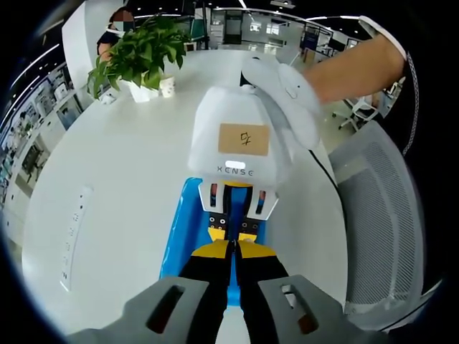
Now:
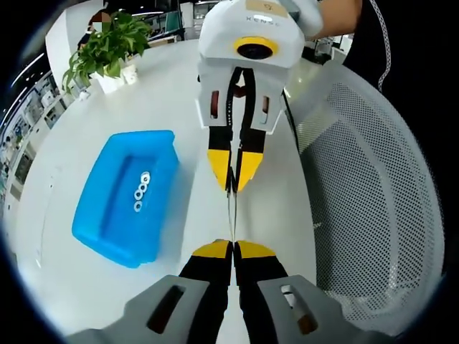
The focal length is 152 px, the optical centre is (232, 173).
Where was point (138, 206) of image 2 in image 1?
hidden
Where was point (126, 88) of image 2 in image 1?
[161, 101]
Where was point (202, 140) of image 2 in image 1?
hidden
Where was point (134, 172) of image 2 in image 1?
hidden
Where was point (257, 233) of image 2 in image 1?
[316, 263]
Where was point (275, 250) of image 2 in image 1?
[325, 273]
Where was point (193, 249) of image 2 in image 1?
hidden
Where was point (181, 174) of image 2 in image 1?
hidden
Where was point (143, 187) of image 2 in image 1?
hidden
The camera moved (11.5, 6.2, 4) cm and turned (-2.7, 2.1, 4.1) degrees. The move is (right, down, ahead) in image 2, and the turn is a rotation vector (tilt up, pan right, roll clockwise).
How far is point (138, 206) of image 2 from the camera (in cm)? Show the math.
Match in image 1: hidden, so can't triangulate
Estimated depth ≈ 17.4 cm
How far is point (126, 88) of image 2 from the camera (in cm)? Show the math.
Match in image 1: (161, 101)
Lens distortion: too large to triangulate
Estimated depth ≈ 39.6 cm
